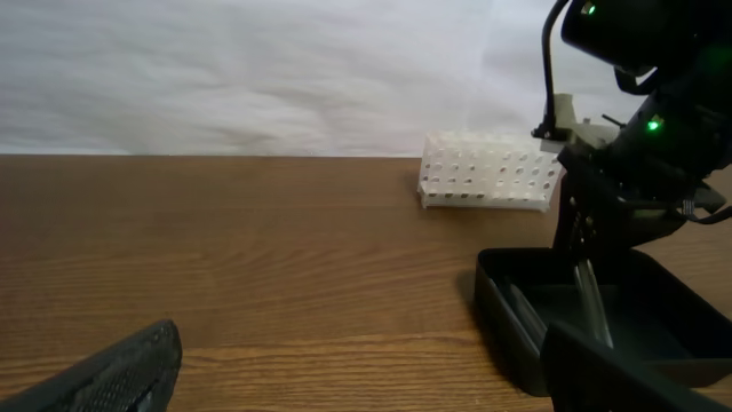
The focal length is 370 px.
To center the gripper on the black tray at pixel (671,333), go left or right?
right

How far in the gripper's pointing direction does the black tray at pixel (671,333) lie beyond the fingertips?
About 18.5 centimeters along the axis.

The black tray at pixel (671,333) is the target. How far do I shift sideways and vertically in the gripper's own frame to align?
You'd move 28.0 centimeters right and 17.7 centimeters down.

